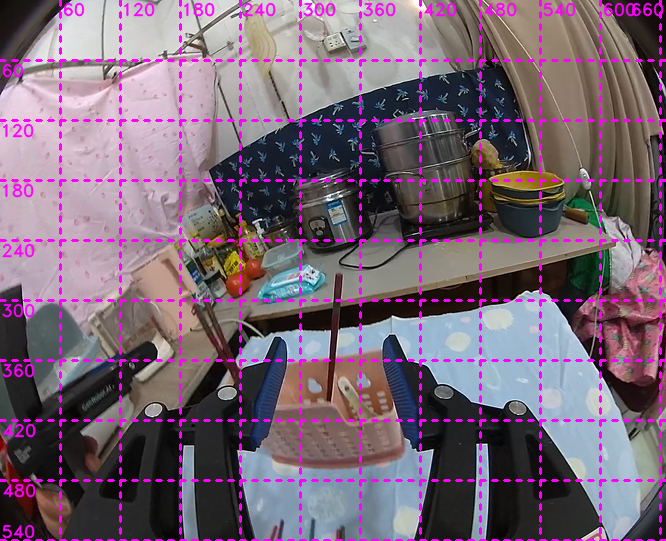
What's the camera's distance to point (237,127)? 1.076 meters
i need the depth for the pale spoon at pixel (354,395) 0.274 meters
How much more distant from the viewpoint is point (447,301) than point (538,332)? 0.301 meters
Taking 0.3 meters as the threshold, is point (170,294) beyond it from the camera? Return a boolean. true
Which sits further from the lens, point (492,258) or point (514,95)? point (514,95)
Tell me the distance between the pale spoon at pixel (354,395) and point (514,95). 1.150 meters
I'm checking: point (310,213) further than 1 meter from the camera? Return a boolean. false
